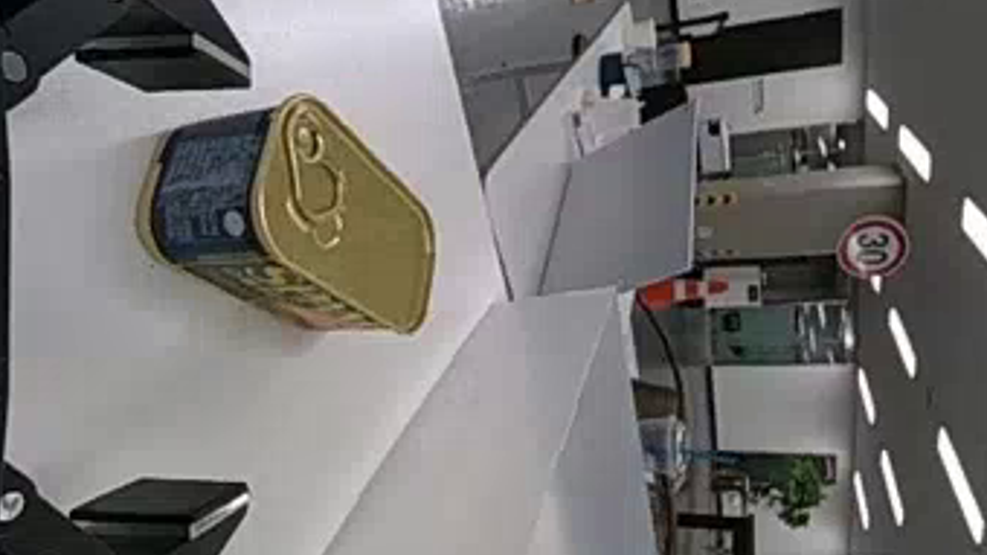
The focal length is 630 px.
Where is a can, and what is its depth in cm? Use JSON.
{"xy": [277, 213], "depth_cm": 18.1}
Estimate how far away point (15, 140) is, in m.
0.16
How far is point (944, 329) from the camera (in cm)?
578.6
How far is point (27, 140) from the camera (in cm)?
16.4
